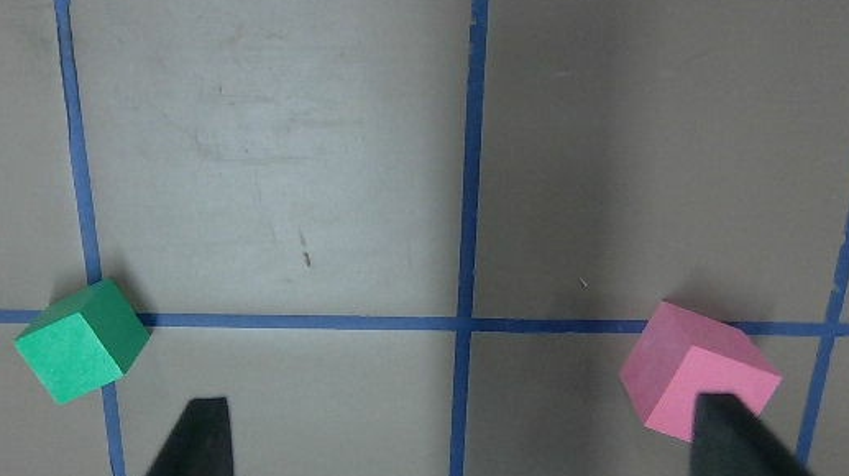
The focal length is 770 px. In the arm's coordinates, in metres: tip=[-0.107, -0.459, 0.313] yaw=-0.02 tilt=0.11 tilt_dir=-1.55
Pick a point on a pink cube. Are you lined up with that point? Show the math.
Pink cube: at (690, 355)
Going straight down, the gripper lands at: (433, 123)
Gap right in the image ≈ 0.147 m
Gap up in the image ≈ -0.127 m
Image right, in the arm's axes = (cos(yaw), sin(yaw)) = (cos(-0.02), sin(-0.02)) = (1.000, -0.020)
Image up, in the arm's axes = (-sin(yaw), cos(yaw)) = (0.020, 1.000)
Move = gap right × image right + gap up × image up = 0.147 × (1.000, -0.020) + (-0.127) × (0.020, 1.000) = (0.144, -0.130) m
New position = tip + move = (-0.107, -0.459) + (0.144, -0.130) = (0.037, -0.589) m
Length of the move = √(0.144² + (-0.130)²) = 0.194 m
Lined up (within 0.02 m)? 0.194 ≥ 0.02, so no
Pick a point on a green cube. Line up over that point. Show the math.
Green cube: at (81, 347)
Going straight down, the gripper lands at: (433, 123)
Gap right in the image ≈ -0.208 m
Gap up in the image ≈ -0.120 m
Image right, in the arm's axes = (cos(yaw), sin(yaw)) = (cos(-0.02), sin(-0.02)) = (1.000, -0.020)
Image up, in the arm's axes = (-sin(yaw), cos(yaw)) = (0.020, 1.000)
Move = gap right × image right + gap up × image up = -0.208 × (1.000, -0.020) + (-0.120) × (0.020, 1.000) = (-0.210, -0.116) m
New position = tip + move = (-0.107, -0.459) + (-0.210, -0.116) = (-0.317, -0.575) m
Length of the move = √((-0.210)² + (-0.116)²) = 0.240 m
Lined up before moving (within 0.02 m)? 0.240 ≥ 0.02, so no
